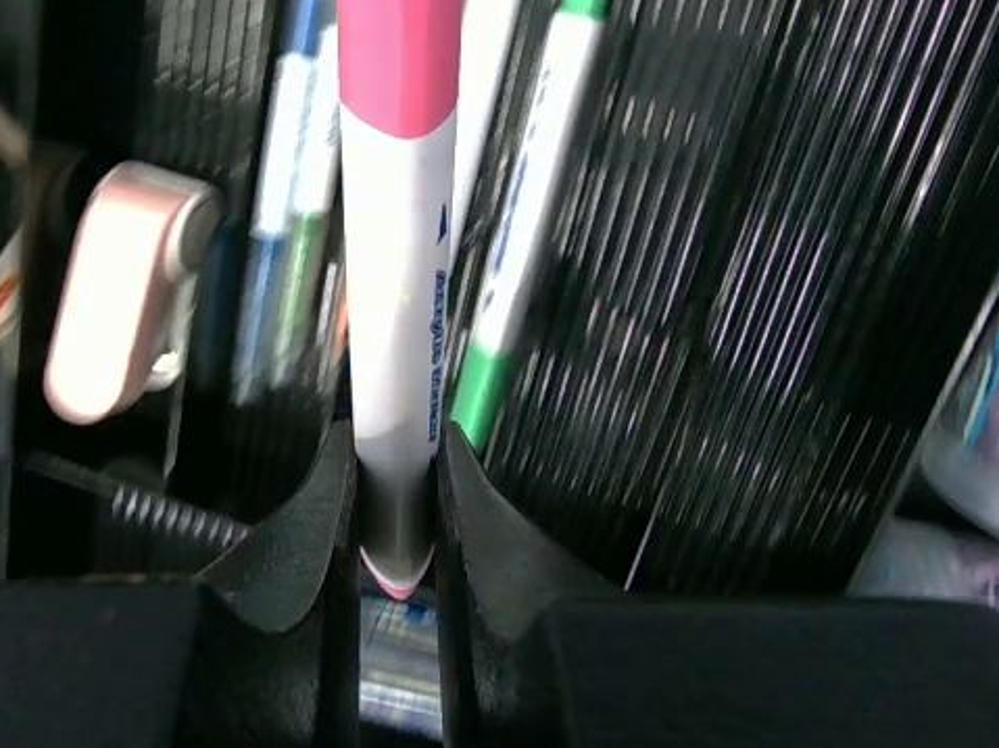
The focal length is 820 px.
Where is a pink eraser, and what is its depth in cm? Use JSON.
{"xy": [124, 313], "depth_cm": 21.4}
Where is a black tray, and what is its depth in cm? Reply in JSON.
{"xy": [770, 230], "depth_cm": 19.9}
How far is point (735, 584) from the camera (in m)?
0.225
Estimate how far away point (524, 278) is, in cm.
21.1
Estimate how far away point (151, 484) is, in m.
0.228
